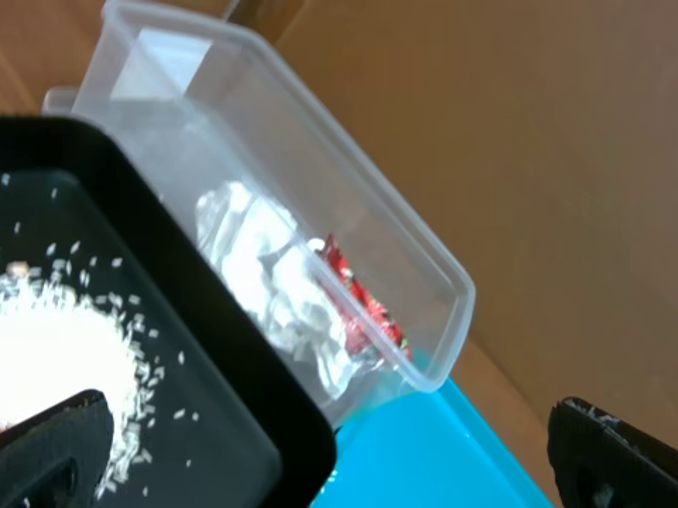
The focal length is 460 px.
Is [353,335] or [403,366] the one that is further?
[353,335]

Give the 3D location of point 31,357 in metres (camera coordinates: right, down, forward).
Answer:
(-0.151, 0.051, 0.221)

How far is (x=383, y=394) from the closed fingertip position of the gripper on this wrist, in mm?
209

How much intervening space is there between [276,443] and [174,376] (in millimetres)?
78

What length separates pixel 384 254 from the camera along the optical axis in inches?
17.05

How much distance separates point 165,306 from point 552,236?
0.46 m

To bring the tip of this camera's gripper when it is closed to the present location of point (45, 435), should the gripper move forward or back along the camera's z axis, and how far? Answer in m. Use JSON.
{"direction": "back", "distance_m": 0.022}

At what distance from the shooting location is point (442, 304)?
0.41 metres

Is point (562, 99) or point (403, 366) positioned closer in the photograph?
point (403, 366)

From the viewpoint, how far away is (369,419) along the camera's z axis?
370mm

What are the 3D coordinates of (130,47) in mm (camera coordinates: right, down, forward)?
(-127, -126, 277)

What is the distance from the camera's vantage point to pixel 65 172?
305mm

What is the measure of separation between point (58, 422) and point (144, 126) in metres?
0.25

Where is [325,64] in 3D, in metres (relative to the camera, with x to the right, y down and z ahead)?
(-0.019, -0.269, 0.649)

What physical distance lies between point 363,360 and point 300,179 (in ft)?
0.69

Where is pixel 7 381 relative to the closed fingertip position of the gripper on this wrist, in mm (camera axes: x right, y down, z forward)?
(-151, 25, 113)

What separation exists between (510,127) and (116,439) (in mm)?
518

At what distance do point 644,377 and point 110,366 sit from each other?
57.8 centimetres

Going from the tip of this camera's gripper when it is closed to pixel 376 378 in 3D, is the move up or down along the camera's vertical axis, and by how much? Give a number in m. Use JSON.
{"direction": "down", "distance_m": 0.044}

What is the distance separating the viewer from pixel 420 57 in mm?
587

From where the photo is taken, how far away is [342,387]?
30.1cm

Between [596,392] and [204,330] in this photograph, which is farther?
[596,392]

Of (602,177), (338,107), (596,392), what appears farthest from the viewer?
(338,107)

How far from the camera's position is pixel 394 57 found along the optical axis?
0.60 meters

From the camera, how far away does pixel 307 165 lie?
444mm

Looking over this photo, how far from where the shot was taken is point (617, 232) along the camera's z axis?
1.720 feet

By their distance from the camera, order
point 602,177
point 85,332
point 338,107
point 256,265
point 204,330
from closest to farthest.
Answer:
point 85,332 → point 204,330 → point 256,265 → point 602,177 → point 338,107
